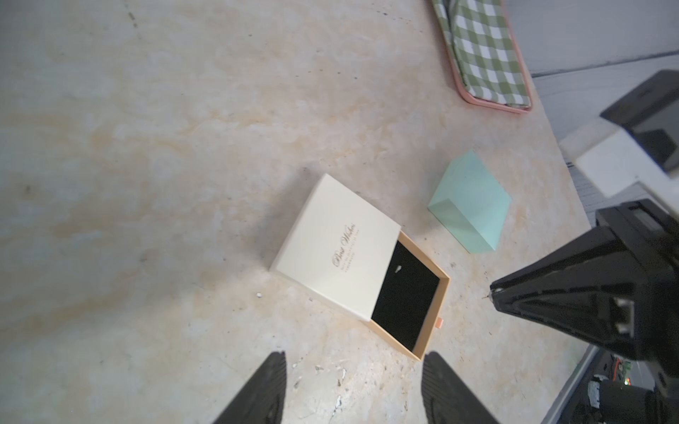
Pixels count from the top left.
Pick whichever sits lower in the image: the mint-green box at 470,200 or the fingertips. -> The fingertips are lower in the image.
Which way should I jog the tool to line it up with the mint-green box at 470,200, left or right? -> Right, I think.
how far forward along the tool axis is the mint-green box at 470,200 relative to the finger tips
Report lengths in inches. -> Approximately 8.3 inches.
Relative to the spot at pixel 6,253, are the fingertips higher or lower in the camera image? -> The fingertips are lower in the camera image.
